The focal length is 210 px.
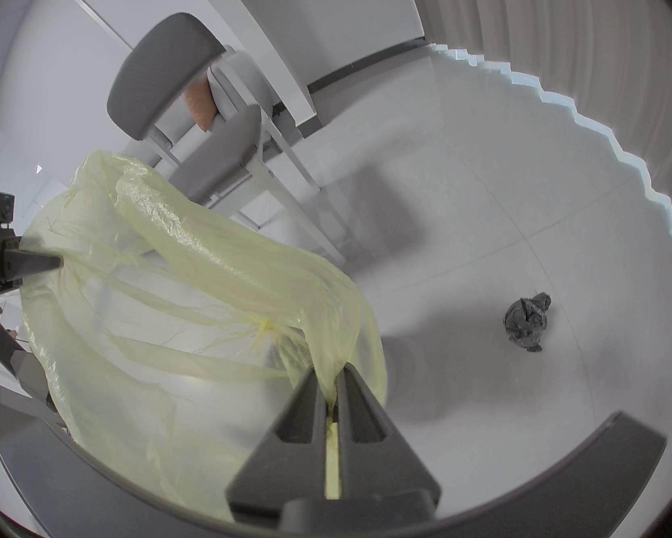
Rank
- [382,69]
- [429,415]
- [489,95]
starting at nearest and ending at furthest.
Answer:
[429,415]
[489,95]
[382,69]

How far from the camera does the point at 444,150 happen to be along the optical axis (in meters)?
0.651

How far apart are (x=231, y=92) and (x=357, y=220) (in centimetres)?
90.2

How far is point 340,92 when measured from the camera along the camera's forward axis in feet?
3.957

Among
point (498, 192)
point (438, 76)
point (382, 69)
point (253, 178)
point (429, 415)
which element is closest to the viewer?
point (253, 178)

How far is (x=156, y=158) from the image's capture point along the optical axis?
1.227m

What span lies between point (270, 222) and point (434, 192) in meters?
0.678

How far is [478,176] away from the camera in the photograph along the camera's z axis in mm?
557

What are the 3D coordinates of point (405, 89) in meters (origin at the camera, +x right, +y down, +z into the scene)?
(0.411, -1.011, 0.916)

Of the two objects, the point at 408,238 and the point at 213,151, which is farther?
the point at 408,238

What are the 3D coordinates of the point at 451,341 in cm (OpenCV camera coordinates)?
(26.9, 17.1, 44.1)

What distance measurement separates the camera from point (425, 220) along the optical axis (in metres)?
0.586

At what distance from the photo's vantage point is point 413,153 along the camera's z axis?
704 millimetres

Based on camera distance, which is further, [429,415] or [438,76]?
[438,76]

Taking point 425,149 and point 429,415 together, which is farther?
point 425,149

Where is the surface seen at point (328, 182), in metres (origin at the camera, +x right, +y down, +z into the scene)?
(-0.030, -0.361, 0.836)

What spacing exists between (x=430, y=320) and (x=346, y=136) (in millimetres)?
921

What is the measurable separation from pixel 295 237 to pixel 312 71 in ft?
4.952

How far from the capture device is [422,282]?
0.525 m

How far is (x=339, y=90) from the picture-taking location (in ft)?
4.036

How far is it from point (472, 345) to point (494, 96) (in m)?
1.088

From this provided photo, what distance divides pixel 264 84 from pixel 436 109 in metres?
1.308

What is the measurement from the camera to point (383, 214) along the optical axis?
0.657 m
